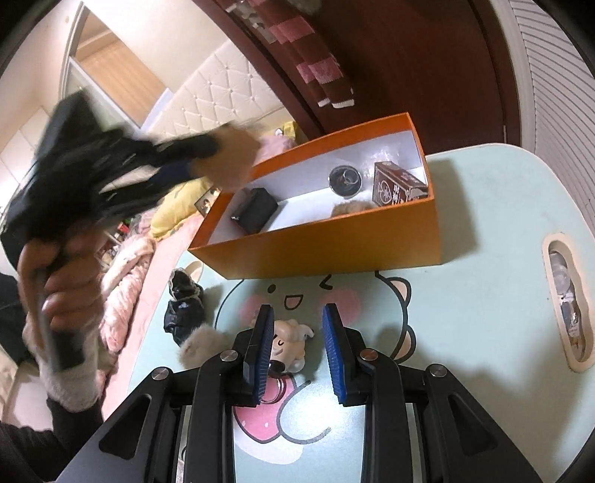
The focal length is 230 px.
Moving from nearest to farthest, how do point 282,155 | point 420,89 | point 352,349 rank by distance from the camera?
1. point 352,349
2. point 282,155
3. point 420,89

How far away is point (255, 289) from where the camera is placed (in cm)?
24.2

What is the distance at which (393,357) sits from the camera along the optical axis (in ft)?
0.418

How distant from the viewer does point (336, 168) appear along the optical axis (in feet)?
0.818

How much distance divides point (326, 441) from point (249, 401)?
96 millimetres

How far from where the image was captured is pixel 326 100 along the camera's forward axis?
1.961 ft

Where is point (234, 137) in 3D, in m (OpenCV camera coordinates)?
(-0.045, -0.076, 0.151)

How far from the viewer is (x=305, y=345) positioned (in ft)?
0.552

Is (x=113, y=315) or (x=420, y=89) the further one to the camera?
(x=113, y=315)

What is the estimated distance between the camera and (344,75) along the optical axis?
521 millimetres

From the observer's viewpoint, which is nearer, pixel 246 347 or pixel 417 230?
pixel 246 347

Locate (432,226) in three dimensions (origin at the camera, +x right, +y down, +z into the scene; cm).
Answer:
(7.9, -1.0, 11.8)

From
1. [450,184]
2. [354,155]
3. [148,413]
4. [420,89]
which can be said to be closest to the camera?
[148,413]

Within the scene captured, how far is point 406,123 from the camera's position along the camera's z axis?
0.591ft

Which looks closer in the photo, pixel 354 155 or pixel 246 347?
pixel 246 347

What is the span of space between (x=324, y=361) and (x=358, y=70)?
29.80 inches

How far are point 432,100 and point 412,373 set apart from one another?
790mm

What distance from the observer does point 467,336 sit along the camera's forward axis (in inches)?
4.18

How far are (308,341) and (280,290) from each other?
0.066 metres

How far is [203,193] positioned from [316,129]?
47.5 centimetres

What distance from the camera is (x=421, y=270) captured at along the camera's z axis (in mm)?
155

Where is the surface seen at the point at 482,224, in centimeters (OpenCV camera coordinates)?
(14.9, -1.6, 14.2)

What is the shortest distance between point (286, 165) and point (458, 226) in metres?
0.200
